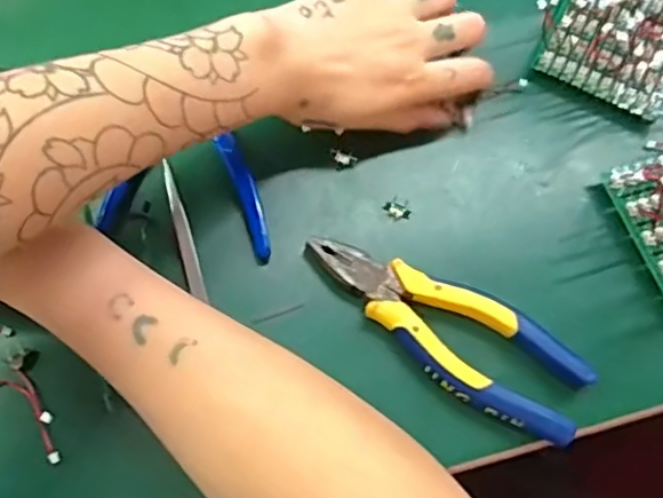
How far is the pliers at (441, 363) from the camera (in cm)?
34.6
